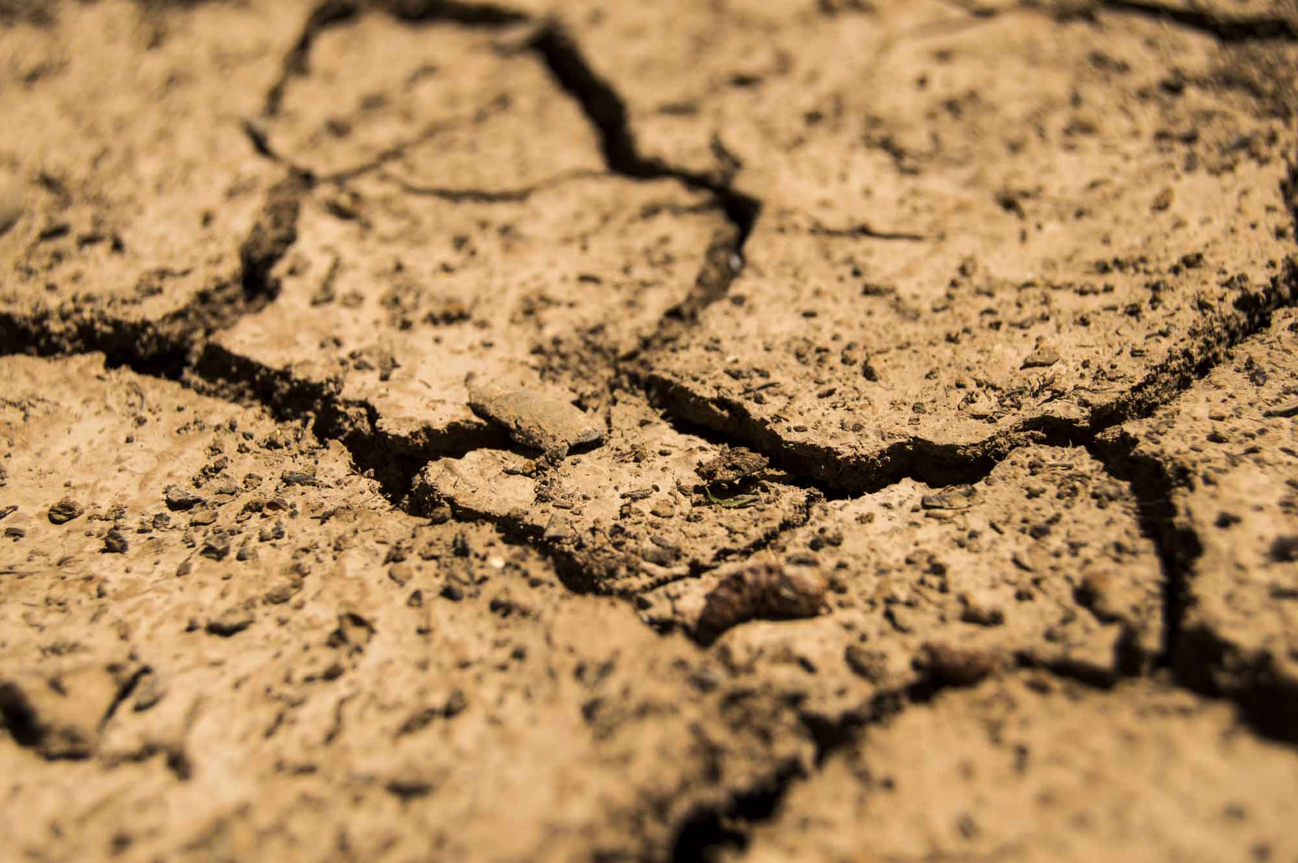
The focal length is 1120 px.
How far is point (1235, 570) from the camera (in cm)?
17.0
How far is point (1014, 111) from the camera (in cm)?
26.9
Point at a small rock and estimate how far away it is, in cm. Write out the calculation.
Pixel: (535, 418)
Edges: (468, 396), (601, 440)
Size in pixels = √((601 − 468)² + (440 − 396)²) = 140 px
True size ≈ 2.6 cm
Distance from the camera = focal length × true size / size in pixels = 1120 × 2.6 / 140 = 20.8 cm
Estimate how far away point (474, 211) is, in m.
0.255
